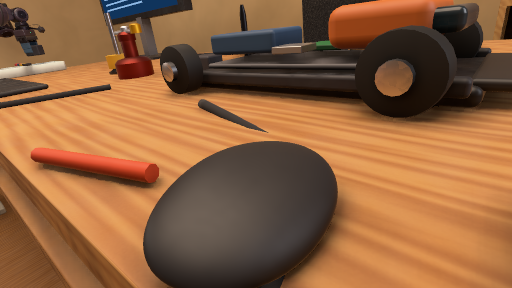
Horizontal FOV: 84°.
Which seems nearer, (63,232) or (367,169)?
(367,169)

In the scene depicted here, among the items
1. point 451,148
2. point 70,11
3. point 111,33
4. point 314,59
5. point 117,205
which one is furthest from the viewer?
point 70,11

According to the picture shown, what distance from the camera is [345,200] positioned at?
18.2 centimetres

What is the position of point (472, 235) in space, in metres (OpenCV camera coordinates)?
(0.110, 0.046, 0.144)

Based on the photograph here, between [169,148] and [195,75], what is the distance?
26.6 centimetres

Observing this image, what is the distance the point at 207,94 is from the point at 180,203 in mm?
412

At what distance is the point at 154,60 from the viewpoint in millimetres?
1450

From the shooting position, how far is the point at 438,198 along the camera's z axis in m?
0.174

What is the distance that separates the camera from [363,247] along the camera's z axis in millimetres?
144

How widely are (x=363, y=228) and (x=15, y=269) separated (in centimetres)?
159.7

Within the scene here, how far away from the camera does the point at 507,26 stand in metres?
1.119

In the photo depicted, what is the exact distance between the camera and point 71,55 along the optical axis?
115.58 inches

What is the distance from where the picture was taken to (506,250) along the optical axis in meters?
0.133

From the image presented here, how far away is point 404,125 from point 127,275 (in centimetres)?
27.3

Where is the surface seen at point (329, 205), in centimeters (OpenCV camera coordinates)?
(4.0, 3.4, 15.6)

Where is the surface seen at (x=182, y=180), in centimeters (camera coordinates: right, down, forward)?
(-4.1, 2.1, 16.0)

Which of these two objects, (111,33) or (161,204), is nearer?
(161,204)

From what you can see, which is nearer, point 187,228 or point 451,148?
point 187,228

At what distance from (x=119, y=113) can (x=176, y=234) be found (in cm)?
39.9

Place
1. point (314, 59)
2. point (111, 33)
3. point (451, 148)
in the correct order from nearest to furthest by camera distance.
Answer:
point (451, 148) < point (314, 59) < point (111, 33)

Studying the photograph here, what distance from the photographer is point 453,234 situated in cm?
14.6

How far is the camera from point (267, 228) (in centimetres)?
13.3

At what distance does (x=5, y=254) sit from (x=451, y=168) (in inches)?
70.08
